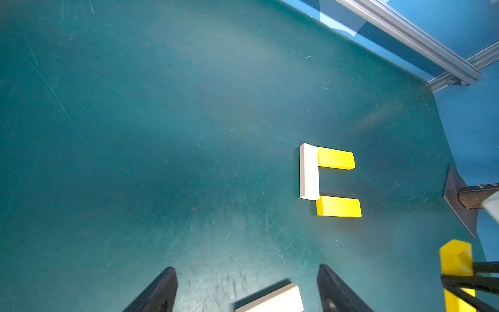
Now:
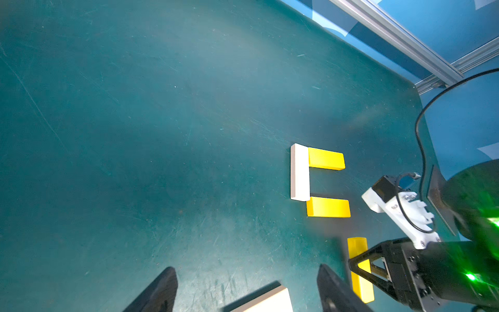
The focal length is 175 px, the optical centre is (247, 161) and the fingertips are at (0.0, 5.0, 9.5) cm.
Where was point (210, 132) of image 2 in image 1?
[221, 133]
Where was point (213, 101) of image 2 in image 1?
[223, 103]
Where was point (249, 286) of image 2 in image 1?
[260, 283]
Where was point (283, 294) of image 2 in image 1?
[292, 292]
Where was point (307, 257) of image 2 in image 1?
[317, 256]
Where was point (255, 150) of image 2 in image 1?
[264, 150]
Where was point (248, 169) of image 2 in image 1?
[258, 168]
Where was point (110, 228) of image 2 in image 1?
[129, 224]
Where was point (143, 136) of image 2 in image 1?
[158, 137]
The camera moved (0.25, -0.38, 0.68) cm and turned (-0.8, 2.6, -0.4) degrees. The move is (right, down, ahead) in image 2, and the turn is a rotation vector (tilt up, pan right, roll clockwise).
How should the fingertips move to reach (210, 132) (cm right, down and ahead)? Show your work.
Same point in image 1: (221, 133)
Lens distortion: small
With the camera's turn undone = (221, 133) rotated by (0.8, -2.6, 0.4) degrees = (213, 130)
Shift in x = 213 - 210 = 3 px, too small to triangulate
Depth ≈ 24.2 cm
Right of the camera ≈ -5.1 cm
Down from the camera ≈ -3.7 cm
From the fingertips = (right, down, depth) - fingertips = (-5.1, -3.7, 24.2) - (0.0, 5.0, 9.5) = (-5.1, -8.7, 14.7) cm
Would closing now pinch that exact spot? no
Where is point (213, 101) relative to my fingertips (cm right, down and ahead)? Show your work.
Same point in image 1: (223, 103)
Lens distortion: small
With the camera's turn undone = (223, 103) rotated by (0.8, -2.6, 0.4) degrees = (215, 100)
Shift in x = 215 - 213 = 2 px, too small to triangulate
Depth ≈ 25.4 cm
Right of the camera ≈ -5.0 cm
Down from the camera ≈ -8.1 cm
From the fingertips = (right, down, depth) - fingertips = (-5.0, -8.1, 25.4) - (0.0, 5.0, 9.5) = (-5.0, -13.1, 15.9) cm
Would closing now pinch that exact spot? no
